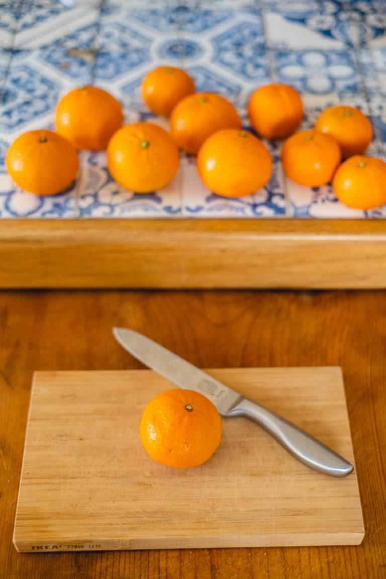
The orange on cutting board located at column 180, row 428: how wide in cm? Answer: 6
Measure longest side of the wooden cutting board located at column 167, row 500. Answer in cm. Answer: 25
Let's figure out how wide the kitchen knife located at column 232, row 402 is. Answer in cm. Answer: 2
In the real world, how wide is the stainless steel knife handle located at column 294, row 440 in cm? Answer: 2
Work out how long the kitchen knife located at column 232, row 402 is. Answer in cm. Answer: 22
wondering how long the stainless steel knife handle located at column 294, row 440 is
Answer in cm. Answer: 10
